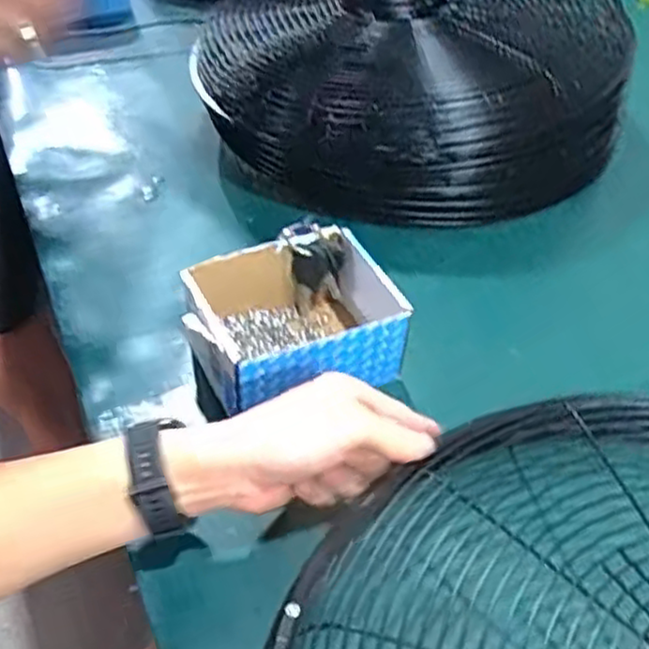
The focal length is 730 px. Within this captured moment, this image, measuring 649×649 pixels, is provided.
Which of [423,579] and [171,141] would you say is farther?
[171,141]

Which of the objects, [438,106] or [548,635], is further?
[438,106]

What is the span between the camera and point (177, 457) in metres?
0.38

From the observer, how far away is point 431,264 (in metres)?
0.65

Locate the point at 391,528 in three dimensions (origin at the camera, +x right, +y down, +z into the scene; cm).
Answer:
(4.0, 12.4, 44.9)

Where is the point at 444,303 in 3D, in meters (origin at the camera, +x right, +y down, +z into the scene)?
(0.103, -0.018, 0.646)

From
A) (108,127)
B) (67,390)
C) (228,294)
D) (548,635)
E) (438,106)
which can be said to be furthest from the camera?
(67,390)

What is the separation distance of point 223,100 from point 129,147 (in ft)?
0.41

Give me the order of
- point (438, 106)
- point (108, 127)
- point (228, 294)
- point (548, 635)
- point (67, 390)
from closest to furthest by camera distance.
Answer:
point (548, 635)
point (228, 294)
point (438, 106)
point (108, 127)
point (67, 390)

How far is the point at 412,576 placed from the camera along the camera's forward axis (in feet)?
1.44

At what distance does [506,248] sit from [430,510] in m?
0.28

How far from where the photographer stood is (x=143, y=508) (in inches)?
15.15

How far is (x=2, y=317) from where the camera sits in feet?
3.13

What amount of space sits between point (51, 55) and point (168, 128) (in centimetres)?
22.2

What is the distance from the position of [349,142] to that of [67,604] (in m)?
0.85

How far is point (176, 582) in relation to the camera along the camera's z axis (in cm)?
41.7

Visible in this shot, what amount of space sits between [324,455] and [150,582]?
13.3 cm

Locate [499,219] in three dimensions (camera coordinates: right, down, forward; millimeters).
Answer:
(157, -95, 679)

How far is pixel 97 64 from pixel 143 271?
1.361 feet

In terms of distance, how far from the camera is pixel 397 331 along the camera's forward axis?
501mm

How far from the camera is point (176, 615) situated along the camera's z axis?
0.40m

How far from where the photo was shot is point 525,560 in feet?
1.45

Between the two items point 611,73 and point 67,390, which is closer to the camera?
point 611,73
